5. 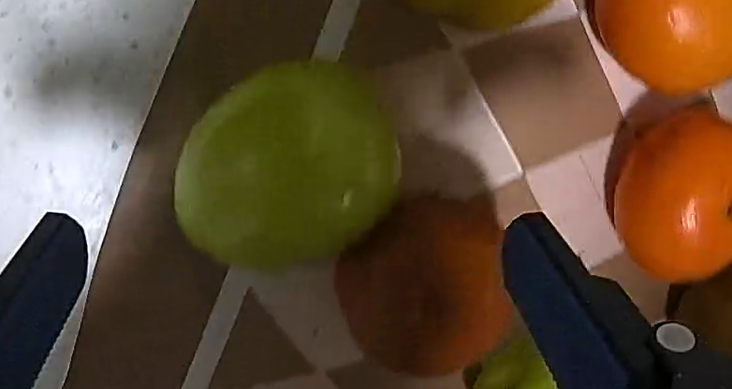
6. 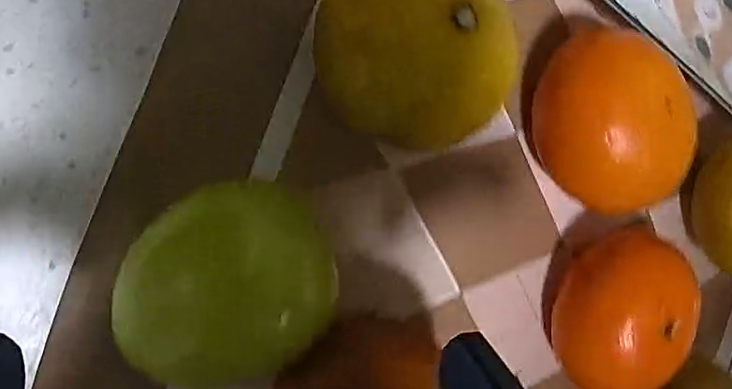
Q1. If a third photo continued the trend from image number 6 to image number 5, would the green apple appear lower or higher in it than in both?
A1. higher

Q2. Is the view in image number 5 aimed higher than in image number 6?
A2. no

